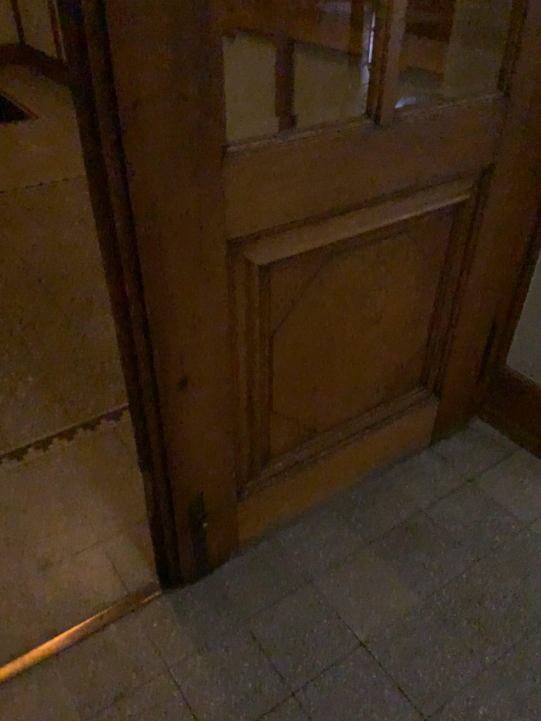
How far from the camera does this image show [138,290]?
1.02m

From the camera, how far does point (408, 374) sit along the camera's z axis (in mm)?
1652

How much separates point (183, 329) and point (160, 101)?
40 cm

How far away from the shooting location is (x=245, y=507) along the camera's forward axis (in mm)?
1517

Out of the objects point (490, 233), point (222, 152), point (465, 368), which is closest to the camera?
point (222, 152)

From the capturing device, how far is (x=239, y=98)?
3416 millimetres

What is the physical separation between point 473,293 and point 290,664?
104 centimetres

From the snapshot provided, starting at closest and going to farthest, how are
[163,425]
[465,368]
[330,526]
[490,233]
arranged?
[163,425] < [490,233] < [330,526] < [465,368]

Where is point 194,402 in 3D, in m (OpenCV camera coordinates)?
(-0.15, 0.10, 1.22)

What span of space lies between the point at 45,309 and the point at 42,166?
1973mm

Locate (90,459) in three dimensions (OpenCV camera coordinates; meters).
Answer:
(-0.56, 0.33, 1.88)

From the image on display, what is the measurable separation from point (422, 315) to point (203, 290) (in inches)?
27.3

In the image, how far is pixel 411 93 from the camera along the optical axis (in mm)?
2250

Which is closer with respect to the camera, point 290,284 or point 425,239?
point 290,284

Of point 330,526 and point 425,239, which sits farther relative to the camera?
point 330,526

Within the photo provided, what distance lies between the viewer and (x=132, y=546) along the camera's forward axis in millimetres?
1620

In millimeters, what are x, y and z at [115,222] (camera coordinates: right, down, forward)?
(-244, -207, 953)

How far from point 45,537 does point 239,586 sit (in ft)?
1.82

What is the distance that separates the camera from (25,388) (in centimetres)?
217

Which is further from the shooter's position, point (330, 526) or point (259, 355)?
point (330, 526)

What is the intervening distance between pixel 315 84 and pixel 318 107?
104 mm

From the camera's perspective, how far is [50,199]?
11.8 ft

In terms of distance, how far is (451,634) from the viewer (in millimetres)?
1417
